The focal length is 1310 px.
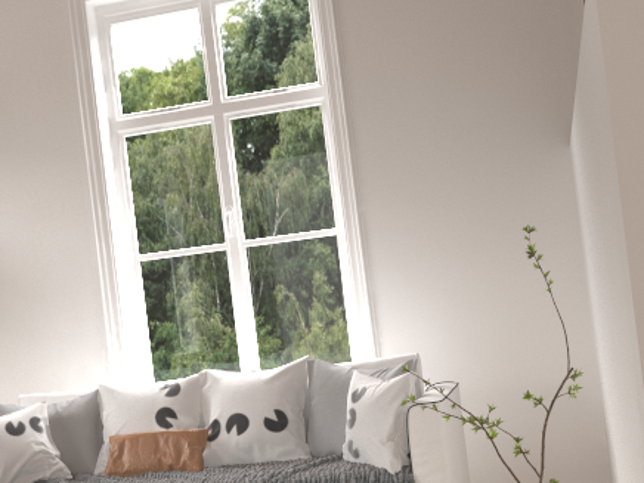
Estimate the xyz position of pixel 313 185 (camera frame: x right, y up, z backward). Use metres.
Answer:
(-0.04, 0.25, -5.96)

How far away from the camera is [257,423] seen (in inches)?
195

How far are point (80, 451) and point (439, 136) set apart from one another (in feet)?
6.56

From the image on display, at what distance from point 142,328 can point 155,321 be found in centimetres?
7

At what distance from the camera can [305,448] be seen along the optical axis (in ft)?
16.3

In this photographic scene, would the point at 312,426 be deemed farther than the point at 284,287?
No

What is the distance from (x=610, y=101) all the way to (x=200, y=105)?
393 centimetres

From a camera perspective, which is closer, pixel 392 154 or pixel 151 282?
pixel 392 154

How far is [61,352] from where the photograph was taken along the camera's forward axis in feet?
19.4

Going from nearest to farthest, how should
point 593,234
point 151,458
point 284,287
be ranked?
point 593,234
point 151,458
point 284,287

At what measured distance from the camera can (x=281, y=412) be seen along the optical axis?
196 inches

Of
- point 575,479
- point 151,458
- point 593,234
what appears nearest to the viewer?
point 593,234

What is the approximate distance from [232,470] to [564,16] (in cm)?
233

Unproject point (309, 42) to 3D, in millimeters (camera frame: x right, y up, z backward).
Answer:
(-62, 893, -5976)

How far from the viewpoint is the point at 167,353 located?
605 cm

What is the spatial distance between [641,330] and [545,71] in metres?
3.48

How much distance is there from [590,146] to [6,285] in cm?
342

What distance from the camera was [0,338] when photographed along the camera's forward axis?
235 inches

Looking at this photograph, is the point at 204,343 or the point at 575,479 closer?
the point at 575,479

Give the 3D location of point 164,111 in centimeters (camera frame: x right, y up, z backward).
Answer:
(-73, 60, -606)

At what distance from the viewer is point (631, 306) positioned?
2310mm

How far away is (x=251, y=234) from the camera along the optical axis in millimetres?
5995

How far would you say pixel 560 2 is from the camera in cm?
559
